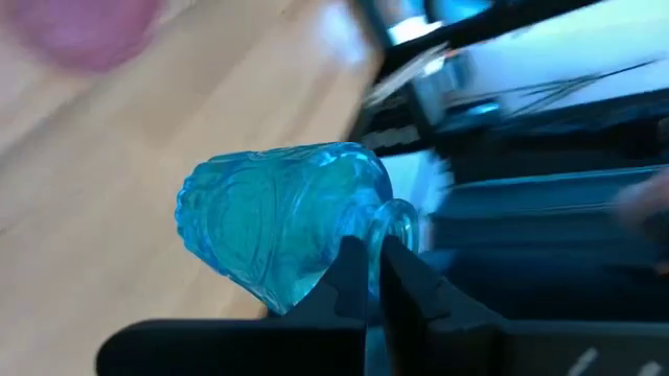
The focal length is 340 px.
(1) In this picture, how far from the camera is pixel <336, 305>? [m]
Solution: 0.063 m
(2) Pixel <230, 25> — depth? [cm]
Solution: 35.6 cm
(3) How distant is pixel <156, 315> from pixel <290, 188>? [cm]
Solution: 23.0 cm
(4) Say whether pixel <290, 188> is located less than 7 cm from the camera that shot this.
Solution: nope
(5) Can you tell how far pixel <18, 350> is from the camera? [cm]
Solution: 21.0 cm
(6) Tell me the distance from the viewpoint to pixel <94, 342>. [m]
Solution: 0.241 m
